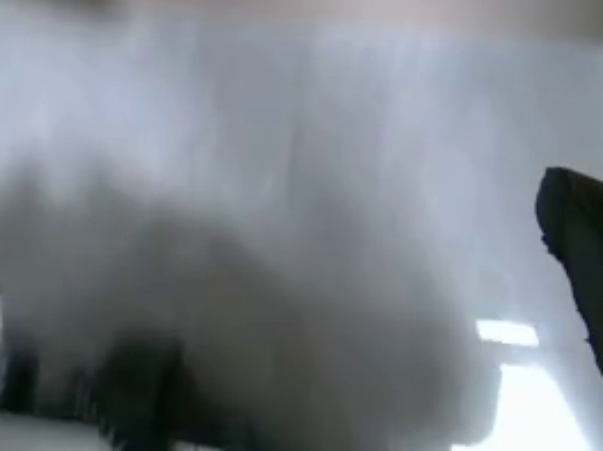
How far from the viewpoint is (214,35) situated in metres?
0.63

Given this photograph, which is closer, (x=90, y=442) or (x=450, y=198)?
(x=90, y=442)

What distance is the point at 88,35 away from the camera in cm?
64.4

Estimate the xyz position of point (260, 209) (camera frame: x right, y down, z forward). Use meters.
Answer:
(-0.037, -0.014, 0.660)

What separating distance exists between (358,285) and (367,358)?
0.221ft

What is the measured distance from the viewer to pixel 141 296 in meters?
0.69

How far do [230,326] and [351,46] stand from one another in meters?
0.27

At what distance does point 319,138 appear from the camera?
642 millimetres

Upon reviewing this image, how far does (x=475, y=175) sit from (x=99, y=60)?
0.34 metres

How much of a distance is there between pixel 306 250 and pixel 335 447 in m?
0.19

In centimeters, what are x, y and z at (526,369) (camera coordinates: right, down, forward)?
(18.8, 12.2, 66.9)

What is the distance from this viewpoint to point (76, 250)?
26.97 inches

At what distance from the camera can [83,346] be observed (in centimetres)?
70.4

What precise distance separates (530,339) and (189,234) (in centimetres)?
30.5

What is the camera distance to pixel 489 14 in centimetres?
49.3

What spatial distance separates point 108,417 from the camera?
0.48 metres

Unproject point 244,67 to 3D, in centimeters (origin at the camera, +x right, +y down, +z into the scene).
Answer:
(-4.9, -13.4, 63.6)

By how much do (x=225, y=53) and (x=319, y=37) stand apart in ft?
0.26

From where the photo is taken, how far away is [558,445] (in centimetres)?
68.3
